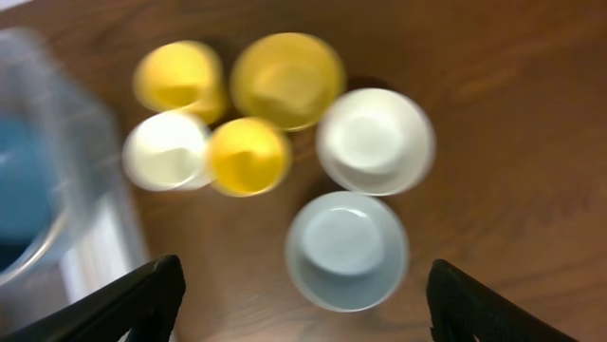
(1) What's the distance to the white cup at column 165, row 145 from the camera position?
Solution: Roughly 0.340 m.
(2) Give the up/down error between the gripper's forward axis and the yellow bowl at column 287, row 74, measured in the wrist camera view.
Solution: Estimate: 0.018 m up.
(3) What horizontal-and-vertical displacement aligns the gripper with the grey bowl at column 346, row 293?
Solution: 0.048 m to the right and 0.186 m down in the gripper frame.
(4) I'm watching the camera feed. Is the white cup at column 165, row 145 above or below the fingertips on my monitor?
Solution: The white cup at column 165, row 145 appears above the fingertips in the picture.
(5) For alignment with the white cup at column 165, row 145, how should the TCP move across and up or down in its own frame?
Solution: Aligning the claw with the white cup at column 165, row 145 in gripper coordinates takes 0.151 m to the left and 0.046 m down.
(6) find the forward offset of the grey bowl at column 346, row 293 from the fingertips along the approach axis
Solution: Around 0.173 m forward.
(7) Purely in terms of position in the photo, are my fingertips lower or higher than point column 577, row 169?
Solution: In the photo, the fingertips appear lower than point column 577, row 169.
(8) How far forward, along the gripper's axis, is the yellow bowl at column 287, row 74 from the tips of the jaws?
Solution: 0.341 m more.
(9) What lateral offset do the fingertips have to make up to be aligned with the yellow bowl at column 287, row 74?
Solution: Looks like 0.019 m to the left.
